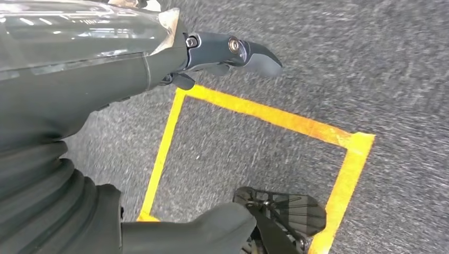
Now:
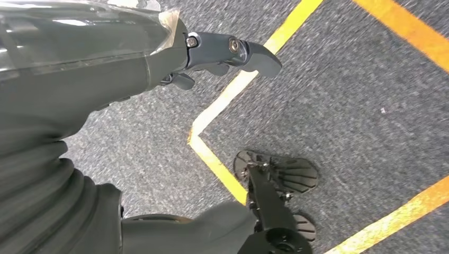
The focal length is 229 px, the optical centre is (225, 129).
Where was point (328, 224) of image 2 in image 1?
out of view
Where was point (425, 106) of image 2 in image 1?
out of view
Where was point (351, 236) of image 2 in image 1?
out of view
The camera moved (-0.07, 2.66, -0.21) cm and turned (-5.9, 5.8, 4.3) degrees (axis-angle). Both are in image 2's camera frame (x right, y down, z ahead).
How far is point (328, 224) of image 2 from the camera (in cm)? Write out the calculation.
Match in image 1: out of view, so can't triangulate
Estimated depth ≈ 29.9 cm
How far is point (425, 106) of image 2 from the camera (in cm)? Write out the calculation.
Match in image 1: out of view, so can't triangulate
Estimated depth ≈ 25.0 cm
